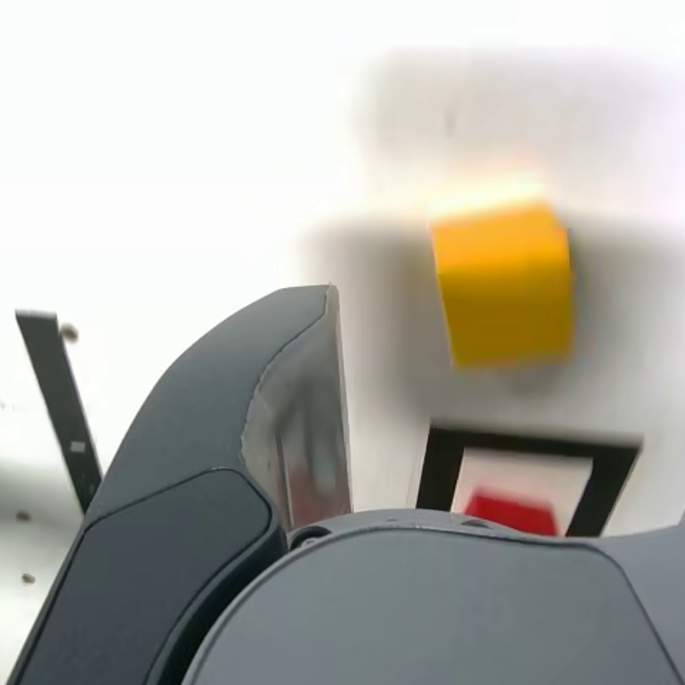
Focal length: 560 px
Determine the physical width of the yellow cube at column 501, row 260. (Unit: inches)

1.6in

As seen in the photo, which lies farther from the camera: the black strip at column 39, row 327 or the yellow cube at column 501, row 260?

The black strip

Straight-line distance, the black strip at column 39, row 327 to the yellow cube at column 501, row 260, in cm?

20.3cm

